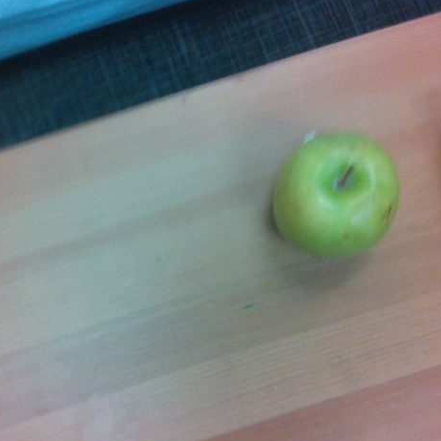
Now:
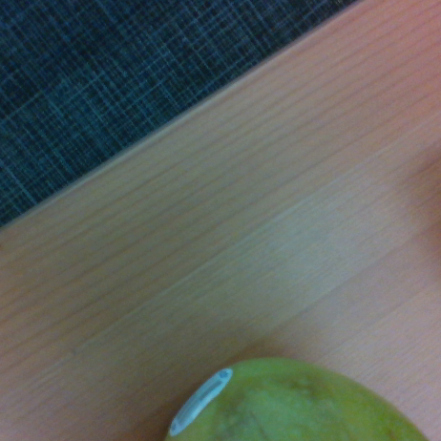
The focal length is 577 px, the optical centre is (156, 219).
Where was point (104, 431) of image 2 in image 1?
[259, 169]
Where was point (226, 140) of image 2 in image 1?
[343, 62]
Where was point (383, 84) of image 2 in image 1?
[417, 56]
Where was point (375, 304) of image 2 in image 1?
[393, 149]
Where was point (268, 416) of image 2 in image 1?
[337, 134]
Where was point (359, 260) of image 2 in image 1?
[390, 127]
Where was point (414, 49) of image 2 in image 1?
[434, 45]
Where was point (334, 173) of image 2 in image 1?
[387, 87]
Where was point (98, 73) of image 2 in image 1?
hidden
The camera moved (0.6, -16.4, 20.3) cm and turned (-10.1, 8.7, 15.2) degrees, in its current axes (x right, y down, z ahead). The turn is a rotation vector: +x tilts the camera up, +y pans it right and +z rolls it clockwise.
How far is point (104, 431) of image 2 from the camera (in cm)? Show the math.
Match in image 1: (259, 169)
Lens distortion: small
With the camera's turn undone = (259, 169) rotated by (10.1, -8.7, -15.2) degrees = (142, 52)
Parallax in y = 52 - 431 = -379 px
Pixels from centre = 52 - 219 = -167 px
Depth = (focal length × move down - pixels from centre × move ahead) / parallax = (577 × (-16.4) - (-167) × 20.3) / (-379) = (-9462.8 - (-3390.1)) / (-379) = -6072.7 / (-379) = 16.0 cm
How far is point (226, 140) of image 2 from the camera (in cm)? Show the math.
Match in image 1: (343, 62)
Lens distortion: small
With the camera's turn undone = (343, 62) rotated by (10.1, -8.7, -15.2) degrees = (198, -81)
Parallax in y = -81 - 140 = -221 px
Pixels from centre = -81 - 219 = -300 px
Depth = (focal length × move down - pixels from centre × move ahead) / parallax = (577 × (-16.4) - (-300) × 20.3) / (-221) = (-9462.8 - (-6090)) / (-221) = -3372.8 / (-221) = 15.3 cm
